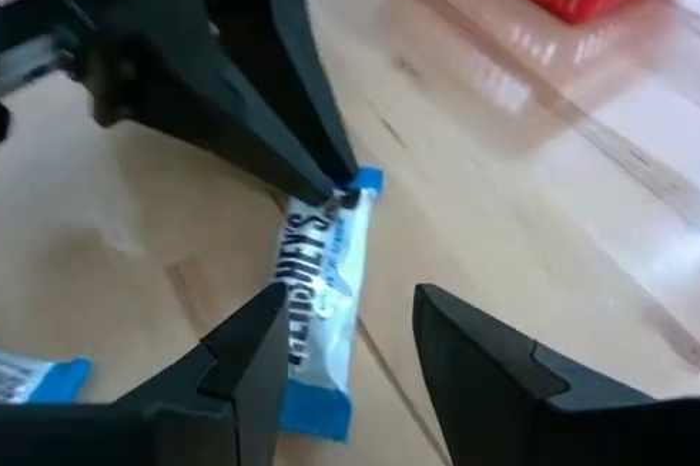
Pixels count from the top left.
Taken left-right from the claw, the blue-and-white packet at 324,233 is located 0.01m left.
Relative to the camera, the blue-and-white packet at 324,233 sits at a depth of 0.15m.
